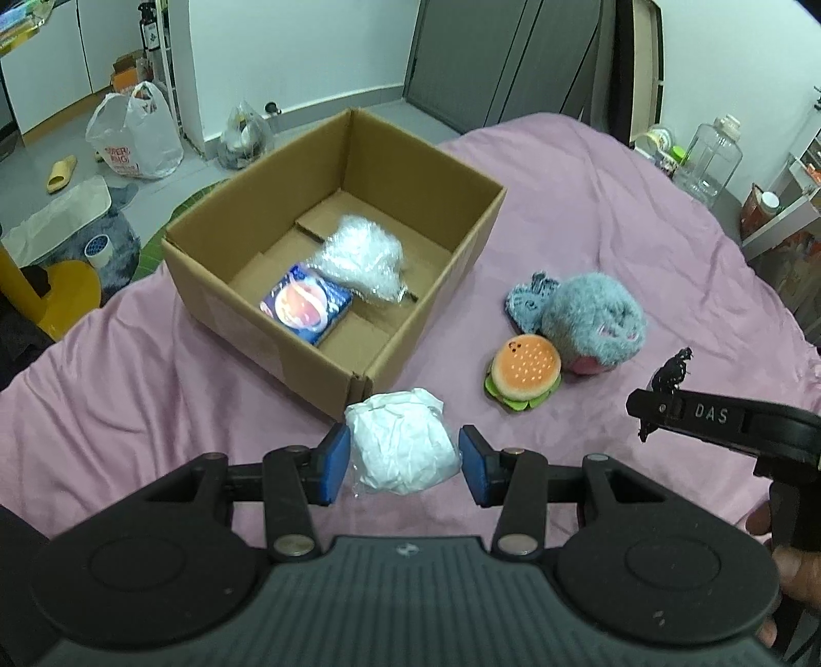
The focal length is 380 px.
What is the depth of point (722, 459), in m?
0.260
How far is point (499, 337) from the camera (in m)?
0.305
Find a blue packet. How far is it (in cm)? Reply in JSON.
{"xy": [306, 302], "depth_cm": 25.8}
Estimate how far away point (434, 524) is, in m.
0.227
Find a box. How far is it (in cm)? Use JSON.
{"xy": [269, 218], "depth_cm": 27.8}
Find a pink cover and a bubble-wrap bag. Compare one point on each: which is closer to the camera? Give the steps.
Pink cover: at (138, 392), depth ≈ 22.4 cm
Bubble-wrap bag: at (363, 258), depth ≈ 26.8 cm
Depths: 22.4 < 26.8
Answer: pink cover
